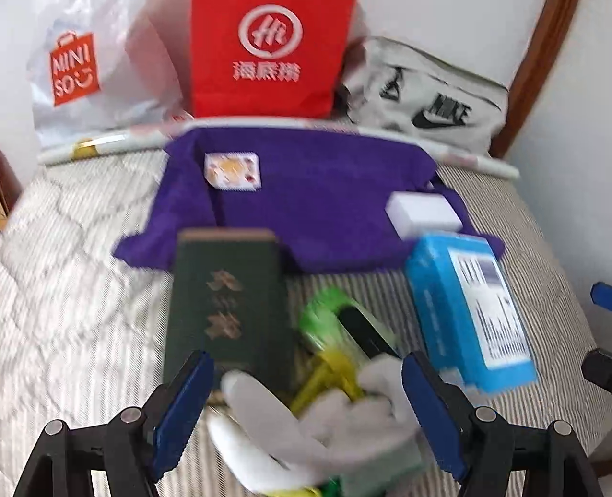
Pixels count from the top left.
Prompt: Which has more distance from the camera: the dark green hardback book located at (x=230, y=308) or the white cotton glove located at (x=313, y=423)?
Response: dark green hardback book

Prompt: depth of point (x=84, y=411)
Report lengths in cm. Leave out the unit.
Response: 15.7

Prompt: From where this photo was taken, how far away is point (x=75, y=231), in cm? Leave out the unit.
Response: 26.4

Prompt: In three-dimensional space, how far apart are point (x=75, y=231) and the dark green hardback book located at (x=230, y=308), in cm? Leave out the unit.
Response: 24.6

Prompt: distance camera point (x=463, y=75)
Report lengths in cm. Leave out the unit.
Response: 41.3

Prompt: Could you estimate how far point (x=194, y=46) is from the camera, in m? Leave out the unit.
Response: 0.327

